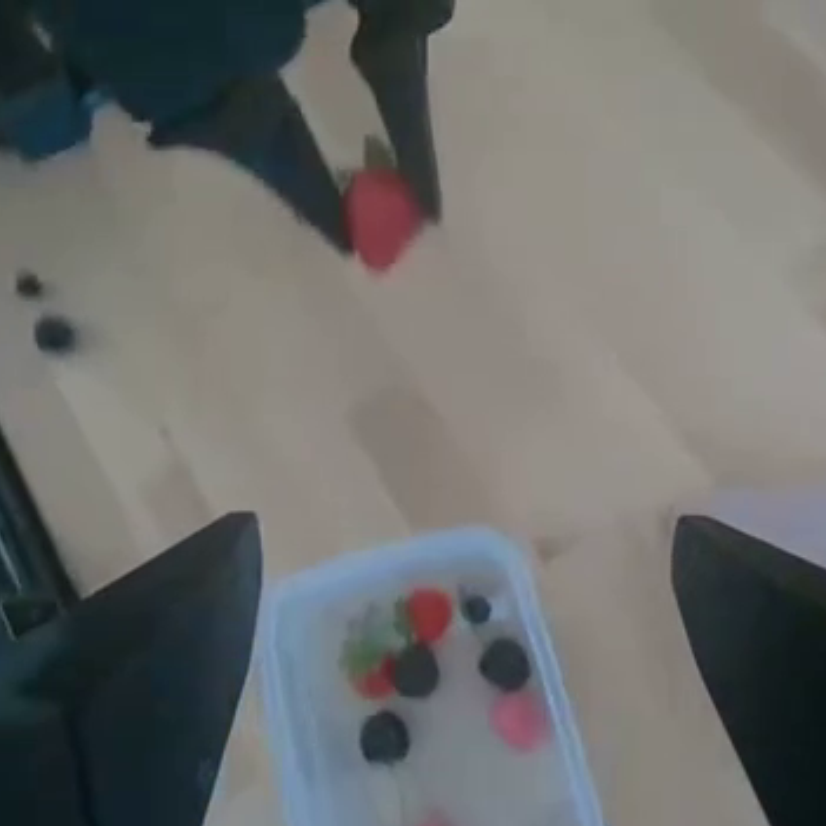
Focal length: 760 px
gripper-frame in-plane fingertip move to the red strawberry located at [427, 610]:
left: 4 millimeters, down: 169 millimeters
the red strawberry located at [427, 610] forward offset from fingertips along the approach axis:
232 millimeters
